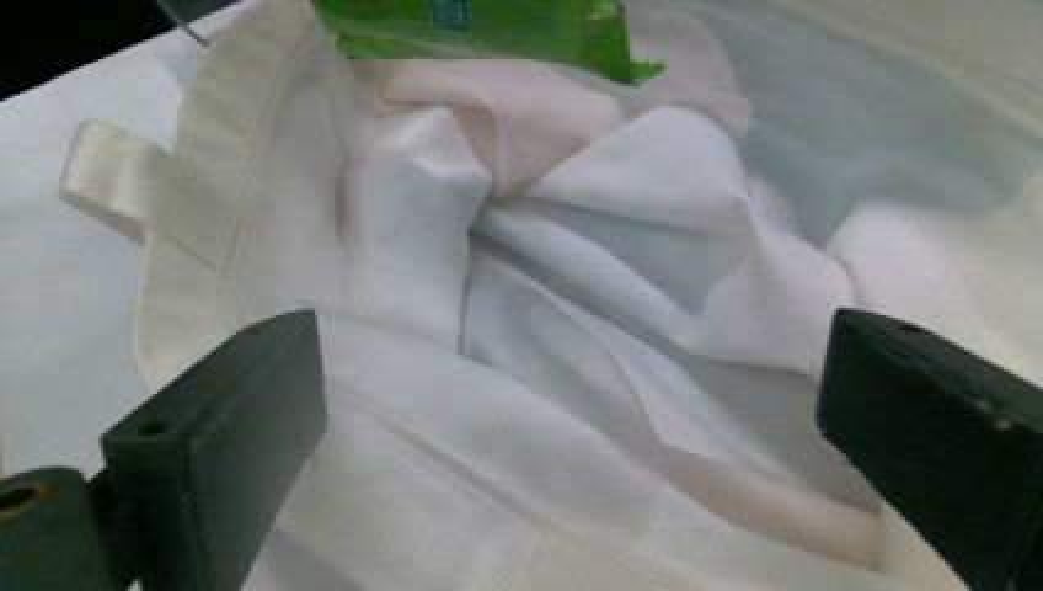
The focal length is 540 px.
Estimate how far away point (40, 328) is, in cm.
27.8
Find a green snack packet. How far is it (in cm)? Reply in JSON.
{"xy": [567, 30], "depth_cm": 12.2}
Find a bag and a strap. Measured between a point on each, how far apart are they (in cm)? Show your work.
Bag: pixel (574, 247), depth ≈ 21.7 cm
Strap: pixel (129, 183), depth ≈ 16.2 cm
Offset across the image ≈ 14.2 cm
Depth offset = 21.7 - 16.2 = 5.5 cm
Total distance = √(offset across the image² + depth offset²) = √(14.2² + 5.5²) = 15.2 cm
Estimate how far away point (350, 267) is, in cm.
19.7
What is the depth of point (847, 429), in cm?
8.7
